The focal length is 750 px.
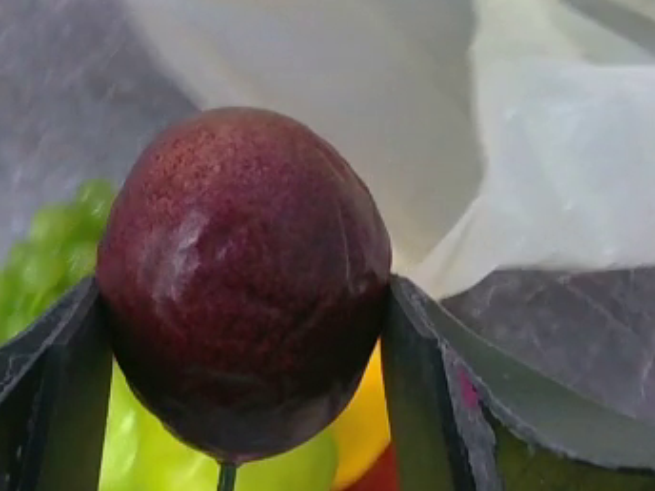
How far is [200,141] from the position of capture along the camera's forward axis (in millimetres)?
129

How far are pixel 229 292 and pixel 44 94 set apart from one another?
32.9cm

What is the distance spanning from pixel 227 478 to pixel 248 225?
7.8 cm

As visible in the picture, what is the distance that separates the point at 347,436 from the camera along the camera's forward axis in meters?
0.310

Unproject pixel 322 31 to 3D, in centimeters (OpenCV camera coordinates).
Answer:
(-0.3, -11.3, 38.9)

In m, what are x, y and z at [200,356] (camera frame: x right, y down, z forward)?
(-0.021, 0.018, 0.124)

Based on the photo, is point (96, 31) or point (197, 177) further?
point (96, 31)

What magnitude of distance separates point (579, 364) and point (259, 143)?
27.8 cm

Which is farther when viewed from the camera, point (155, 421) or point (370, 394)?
point (370, 394)

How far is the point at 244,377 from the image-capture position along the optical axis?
126 mm

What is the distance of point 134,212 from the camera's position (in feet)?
0.419

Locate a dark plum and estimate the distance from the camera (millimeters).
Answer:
(244, 280), 122 millimeters

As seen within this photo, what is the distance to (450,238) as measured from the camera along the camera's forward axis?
0.832 ft

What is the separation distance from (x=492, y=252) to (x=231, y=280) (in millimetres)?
150

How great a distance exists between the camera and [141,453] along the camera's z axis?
10.28 inches

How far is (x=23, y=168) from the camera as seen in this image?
400 millimetres

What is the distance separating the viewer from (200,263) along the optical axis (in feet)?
0.398
